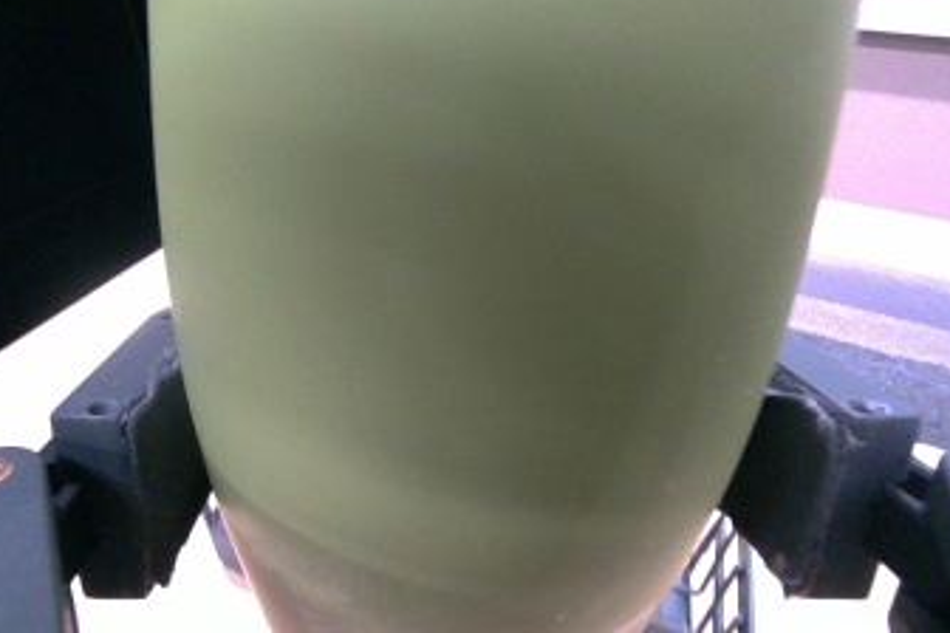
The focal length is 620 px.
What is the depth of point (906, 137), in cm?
123.4
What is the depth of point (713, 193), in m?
0.046
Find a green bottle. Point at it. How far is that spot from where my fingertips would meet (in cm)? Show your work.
Where the fingertips would meet: pixel (446, 329), depth ≈ 11.2 cm
Green bottle: pixel (507, 238), depth ≈ 4.6 cm
Ahead = object depth − fingertip depth = 4.6 − 11.2 = -6.6 cm
Right of the fingertips ≈ -0.1 cm
Down from the fingertips ≈ -1.1 cm
Distance = √(ahead² + right² + down²) = √((-6.6)² + (-0.1)² + (-1.1)²) = 6.7 cm
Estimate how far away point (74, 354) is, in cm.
46.4
